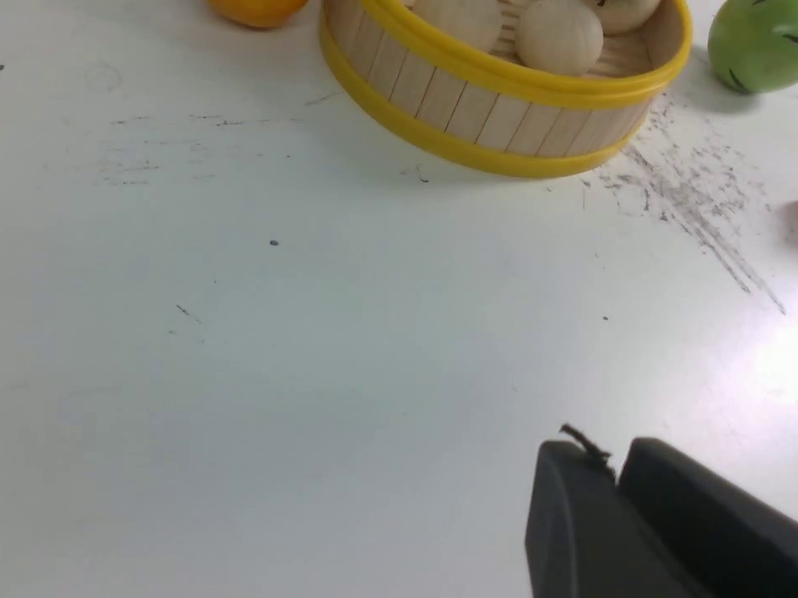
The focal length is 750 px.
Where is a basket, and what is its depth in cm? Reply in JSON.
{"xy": [518, 121], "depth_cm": 40.6}
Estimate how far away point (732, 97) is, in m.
0.54
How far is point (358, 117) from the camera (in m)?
0.44
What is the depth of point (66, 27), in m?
0.43
